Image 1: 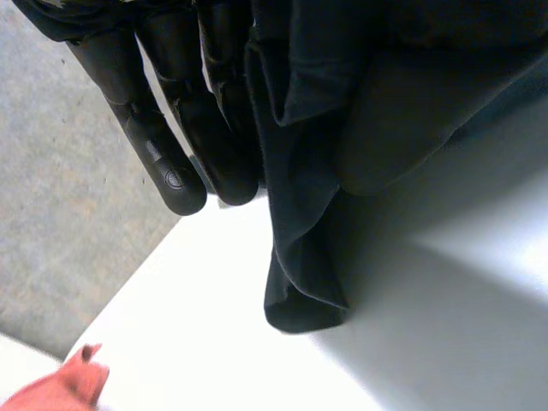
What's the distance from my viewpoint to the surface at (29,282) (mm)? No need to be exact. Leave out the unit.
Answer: 591
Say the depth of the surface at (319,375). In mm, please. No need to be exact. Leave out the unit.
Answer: 192
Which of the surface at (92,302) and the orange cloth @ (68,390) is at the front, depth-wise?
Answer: orange cloth @ (68,390)
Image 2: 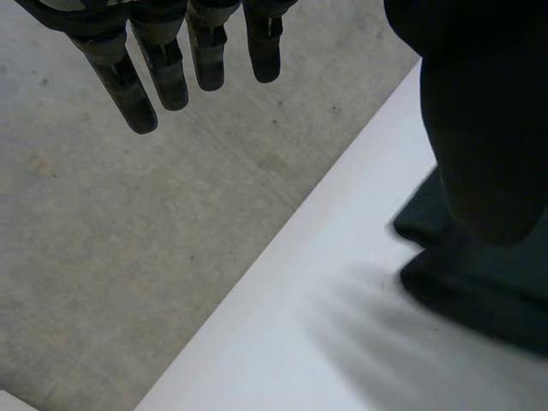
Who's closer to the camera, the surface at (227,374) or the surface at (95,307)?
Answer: surface at (227,374)
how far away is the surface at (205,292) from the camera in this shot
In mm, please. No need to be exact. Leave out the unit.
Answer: 651
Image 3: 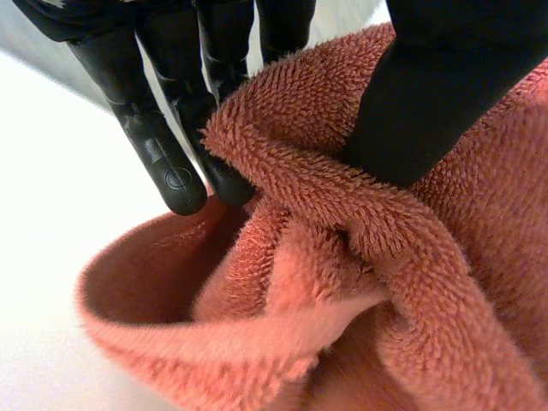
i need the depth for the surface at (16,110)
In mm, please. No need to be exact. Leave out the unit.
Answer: 389
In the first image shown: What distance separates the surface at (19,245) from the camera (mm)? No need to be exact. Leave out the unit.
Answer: 574
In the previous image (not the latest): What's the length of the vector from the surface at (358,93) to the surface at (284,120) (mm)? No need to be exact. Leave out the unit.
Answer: 182
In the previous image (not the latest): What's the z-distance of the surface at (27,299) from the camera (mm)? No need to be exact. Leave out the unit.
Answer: 570
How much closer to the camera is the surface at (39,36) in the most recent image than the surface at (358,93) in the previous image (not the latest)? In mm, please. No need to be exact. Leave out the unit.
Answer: 290
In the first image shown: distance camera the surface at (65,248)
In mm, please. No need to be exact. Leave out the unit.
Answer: 600
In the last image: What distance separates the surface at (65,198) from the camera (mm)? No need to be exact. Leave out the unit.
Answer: 384
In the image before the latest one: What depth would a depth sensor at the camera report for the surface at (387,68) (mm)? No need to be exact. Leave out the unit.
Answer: 743
